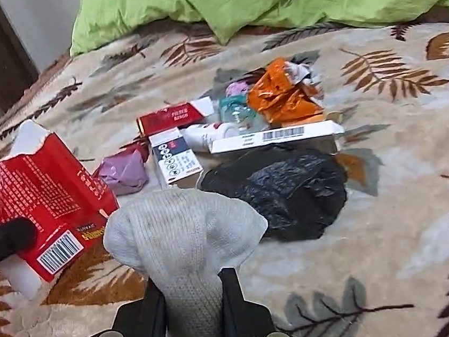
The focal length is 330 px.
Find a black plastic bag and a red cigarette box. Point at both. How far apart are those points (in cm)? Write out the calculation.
Black plastic bag: pixel (281, 187), depth ~ 23.4 cm
Red cigarette box: pixel (168, 118), depth ~ 36.4 cm
Difference in the image plane ~ 12.0 cm
Depth difference = 36.4 - 23.4 = 13.0 cm
Distance = sqrt(difference in the image plane**2 + depth difference**2) = sqrt(12.0**2 + 13.0**2) = 17.7 cm
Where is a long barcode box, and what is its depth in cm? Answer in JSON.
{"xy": [275, 136], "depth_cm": 26.6}
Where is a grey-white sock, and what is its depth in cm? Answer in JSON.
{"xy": [190, 249], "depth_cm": 11.6}
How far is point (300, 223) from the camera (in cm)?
23.0
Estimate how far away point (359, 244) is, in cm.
22.3
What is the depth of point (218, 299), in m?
0.108
